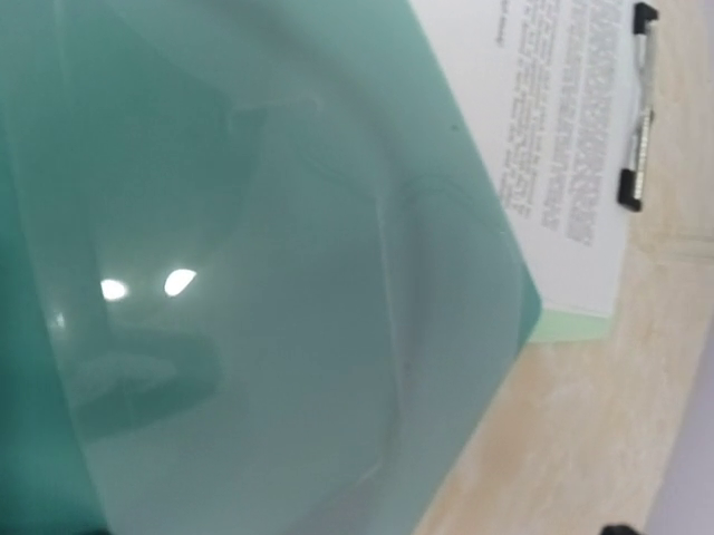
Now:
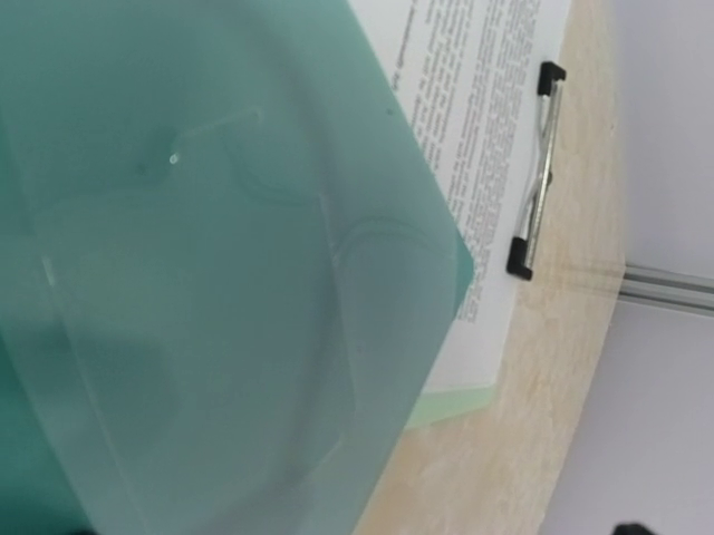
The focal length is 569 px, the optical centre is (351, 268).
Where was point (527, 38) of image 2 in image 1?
out of view
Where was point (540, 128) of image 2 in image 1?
[639, 65]
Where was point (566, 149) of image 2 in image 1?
[664, 95]
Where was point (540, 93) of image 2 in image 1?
[635, 32]
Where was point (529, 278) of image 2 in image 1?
[639, 209]
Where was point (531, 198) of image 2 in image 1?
[636, 131]
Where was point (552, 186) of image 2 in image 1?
[655, 126]
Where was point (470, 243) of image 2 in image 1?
[581, 166]
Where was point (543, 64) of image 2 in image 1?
[636, 5]
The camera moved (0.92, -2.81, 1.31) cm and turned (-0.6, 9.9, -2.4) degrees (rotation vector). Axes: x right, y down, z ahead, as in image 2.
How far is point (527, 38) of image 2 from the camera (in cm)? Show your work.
Same point in image 1: out of view, so can't triangulate
Depth by eye ~ 21.5 cm
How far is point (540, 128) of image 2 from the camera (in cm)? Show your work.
Same point in image 1: (639, 65)
Lens distortion: too large to triangulate
Depth by eye ~ 24.1 cm
